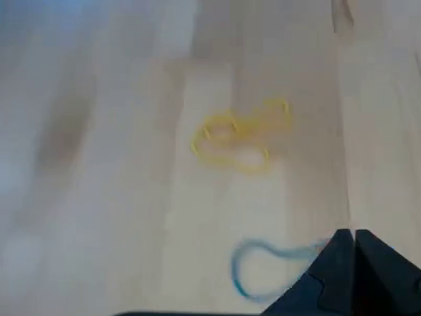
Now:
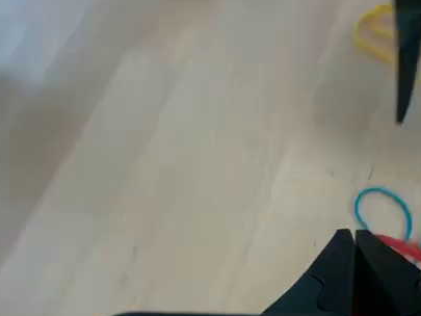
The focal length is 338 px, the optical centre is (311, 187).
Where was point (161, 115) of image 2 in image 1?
[42, 285]
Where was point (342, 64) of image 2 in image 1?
[191, 178]
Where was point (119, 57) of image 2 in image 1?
out of view
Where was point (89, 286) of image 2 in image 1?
out of view
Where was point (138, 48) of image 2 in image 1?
[12, 228]
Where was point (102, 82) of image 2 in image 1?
out of view
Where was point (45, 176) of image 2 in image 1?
out of view
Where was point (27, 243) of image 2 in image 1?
out of view
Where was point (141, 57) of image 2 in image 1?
[16, 236]
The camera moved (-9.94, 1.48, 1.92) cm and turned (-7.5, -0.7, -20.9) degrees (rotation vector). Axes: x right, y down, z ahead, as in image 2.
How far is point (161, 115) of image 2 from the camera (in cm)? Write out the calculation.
In image 1: (42, 285)
Lens distortion: too large to triangulate
Estimated depth ≈ 23.3 cm
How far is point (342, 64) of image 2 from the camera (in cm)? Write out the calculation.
In image 1: (191, 178)
Lens distortion: small
Without the rotation = (191, 178) rotated by (7.5, 0.7, 20.9) degrees = (212, 92)
Disparity in x = 212 - 342 = -130 px
Pixels from centre = 212 - 311 = -99 px
Depth = (focal length · move right - pixels from centre · move ahead) / disparity = (338 · (-9.94) - (-99) · 1.92) / (-130) = (-3359.72 - (-190.08)) / (-130) = -3169.64 / (-130) = 24.4 cm
